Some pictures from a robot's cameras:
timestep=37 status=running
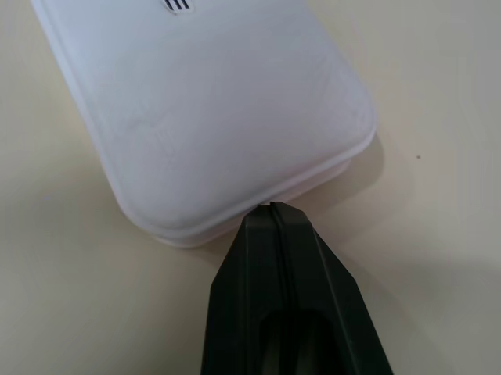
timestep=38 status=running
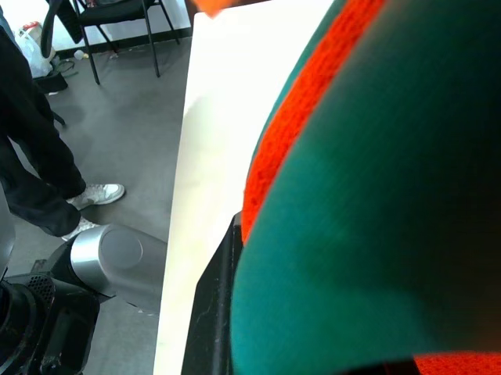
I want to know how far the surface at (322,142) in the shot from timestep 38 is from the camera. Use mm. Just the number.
55
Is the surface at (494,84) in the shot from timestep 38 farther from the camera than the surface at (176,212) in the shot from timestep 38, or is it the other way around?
surface at (176,212) in the shot from timestep 38
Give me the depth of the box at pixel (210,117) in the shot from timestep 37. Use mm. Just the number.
88
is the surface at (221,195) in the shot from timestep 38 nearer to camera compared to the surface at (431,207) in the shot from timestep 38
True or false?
false
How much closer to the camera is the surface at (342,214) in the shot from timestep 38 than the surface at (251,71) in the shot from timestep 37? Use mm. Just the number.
38
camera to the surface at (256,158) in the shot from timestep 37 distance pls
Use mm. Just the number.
86
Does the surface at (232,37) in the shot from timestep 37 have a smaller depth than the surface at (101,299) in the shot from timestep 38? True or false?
true
